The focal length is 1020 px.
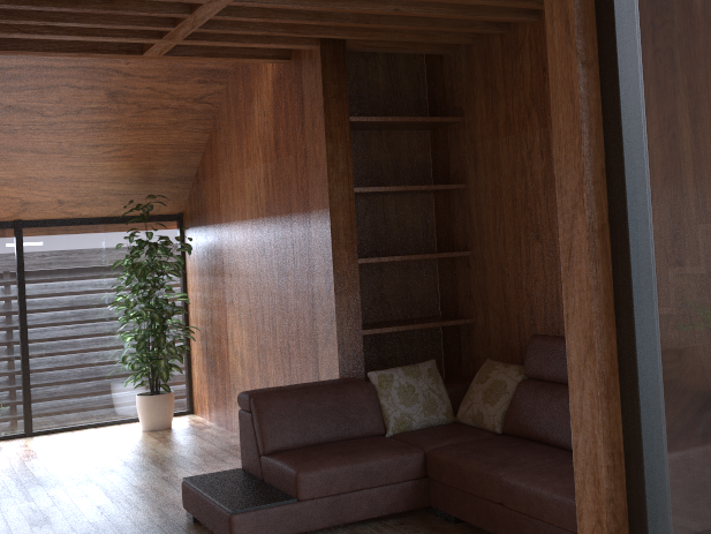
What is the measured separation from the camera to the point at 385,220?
5.97 m

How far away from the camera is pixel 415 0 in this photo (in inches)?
174

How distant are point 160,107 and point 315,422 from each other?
292cm

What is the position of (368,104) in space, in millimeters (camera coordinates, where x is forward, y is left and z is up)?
(5929, -73, 945)

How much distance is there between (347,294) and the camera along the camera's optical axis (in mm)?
5420

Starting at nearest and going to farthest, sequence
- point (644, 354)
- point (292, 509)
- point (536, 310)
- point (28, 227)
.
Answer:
point (644, 354) < point (292, 509) < point (536, 310) < point (28, 227)

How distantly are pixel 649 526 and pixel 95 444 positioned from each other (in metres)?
5.71

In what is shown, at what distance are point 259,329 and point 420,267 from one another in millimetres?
1160

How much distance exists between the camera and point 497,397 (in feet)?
16.0

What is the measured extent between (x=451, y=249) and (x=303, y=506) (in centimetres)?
203

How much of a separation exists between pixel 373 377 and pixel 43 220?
11.8ft

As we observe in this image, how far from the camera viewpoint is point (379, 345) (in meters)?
5.95

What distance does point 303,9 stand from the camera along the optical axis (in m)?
4.76

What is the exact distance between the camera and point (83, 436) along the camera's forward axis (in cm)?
752

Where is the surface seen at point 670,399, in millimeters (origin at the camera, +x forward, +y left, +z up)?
(1936, -606, -257)

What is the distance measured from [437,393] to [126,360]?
290cm

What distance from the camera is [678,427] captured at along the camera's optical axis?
75.6 inches

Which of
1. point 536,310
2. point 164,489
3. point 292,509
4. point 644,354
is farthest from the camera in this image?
point 164,489

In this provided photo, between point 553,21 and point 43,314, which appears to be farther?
point 43,314

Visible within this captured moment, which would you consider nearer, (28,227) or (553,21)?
(553,21)

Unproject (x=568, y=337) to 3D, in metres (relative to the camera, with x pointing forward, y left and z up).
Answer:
(2.09, -0.44, -0.15)

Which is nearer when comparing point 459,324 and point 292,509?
point 292,509

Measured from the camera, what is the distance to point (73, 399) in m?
7.83
